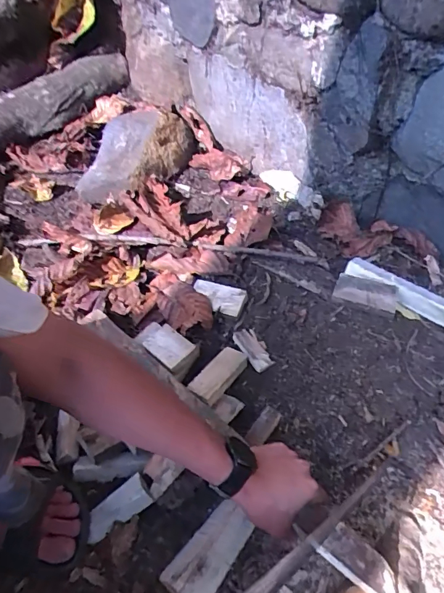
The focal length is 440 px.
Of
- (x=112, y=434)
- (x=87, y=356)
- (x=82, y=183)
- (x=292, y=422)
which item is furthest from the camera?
(x=82, y=183)

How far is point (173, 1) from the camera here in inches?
42.63

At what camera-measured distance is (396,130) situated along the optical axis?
0.749 metres

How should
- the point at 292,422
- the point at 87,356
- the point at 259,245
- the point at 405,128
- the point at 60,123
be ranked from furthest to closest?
1. the point at 60,123
2. the point at 259,245
3. the point at 405,128
4. the point at 292,422
5. the point at 87,356

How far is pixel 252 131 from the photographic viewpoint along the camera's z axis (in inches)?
39.47

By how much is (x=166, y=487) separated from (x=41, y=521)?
15.8cm

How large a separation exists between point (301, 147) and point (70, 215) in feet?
1.710

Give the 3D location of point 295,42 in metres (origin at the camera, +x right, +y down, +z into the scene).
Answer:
(0.136, -0.473, 0.825)

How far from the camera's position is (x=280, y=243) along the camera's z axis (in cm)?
85.0

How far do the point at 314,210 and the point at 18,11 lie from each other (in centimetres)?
92.8

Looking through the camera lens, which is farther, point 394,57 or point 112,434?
point 394,57

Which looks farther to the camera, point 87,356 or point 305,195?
point 305,195

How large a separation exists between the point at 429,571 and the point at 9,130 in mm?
1237

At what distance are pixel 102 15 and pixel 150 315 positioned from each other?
93.9 cm

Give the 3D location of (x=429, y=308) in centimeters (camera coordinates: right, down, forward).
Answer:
(34.5, 2.0, 73.5)

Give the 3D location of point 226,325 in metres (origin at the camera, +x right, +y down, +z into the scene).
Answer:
(0.007, 0.050, 0.767)

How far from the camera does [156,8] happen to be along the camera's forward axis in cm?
109.7

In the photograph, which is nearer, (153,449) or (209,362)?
(153,449)

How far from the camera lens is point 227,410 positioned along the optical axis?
63.3 cm

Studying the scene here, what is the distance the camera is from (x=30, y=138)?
115.8cm

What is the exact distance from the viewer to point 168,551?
1.817 feet

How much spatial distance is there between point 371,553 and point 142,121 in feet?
3.226

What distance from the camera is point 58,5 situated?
3.840 feet
